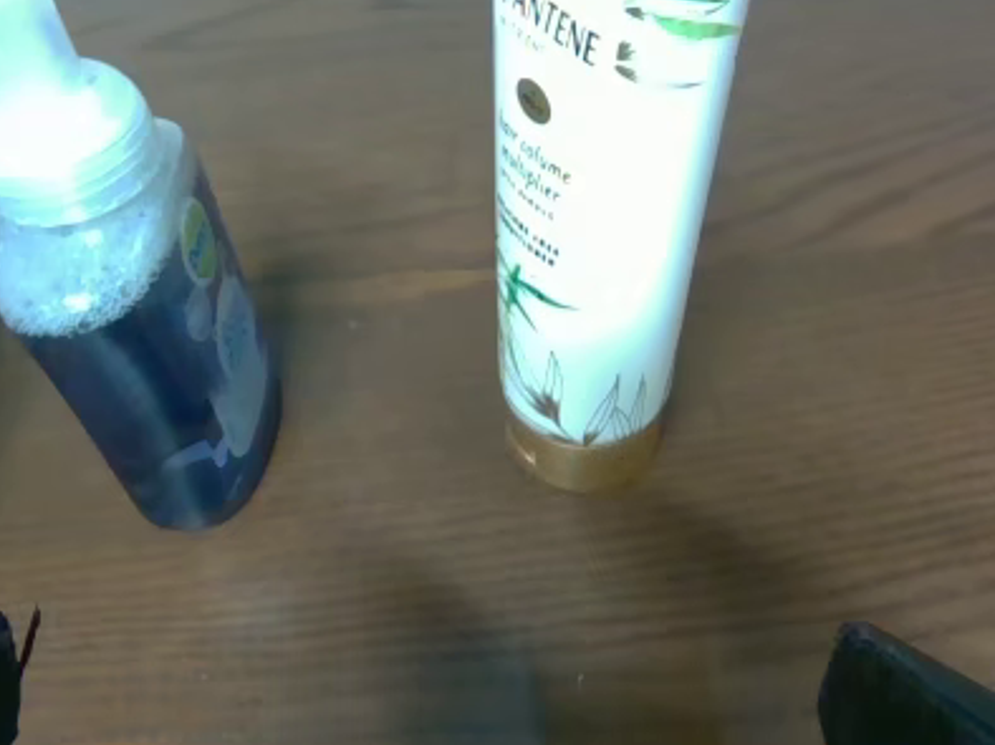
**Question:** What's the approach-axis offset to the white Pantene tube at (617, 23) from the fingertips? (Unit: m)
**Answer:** around 0.082m

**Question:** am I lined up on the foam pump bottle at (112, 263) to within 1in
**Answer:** nope

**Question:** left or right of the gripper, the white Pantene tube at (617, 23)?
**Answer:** right

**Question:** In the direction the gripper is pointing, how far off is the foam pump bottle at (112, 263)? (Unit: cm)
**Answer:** around 11.1cm

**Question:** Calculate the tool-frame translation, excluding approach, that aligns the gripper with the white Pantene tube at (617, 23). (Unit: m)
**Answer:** right 0.034m / up 0.069m

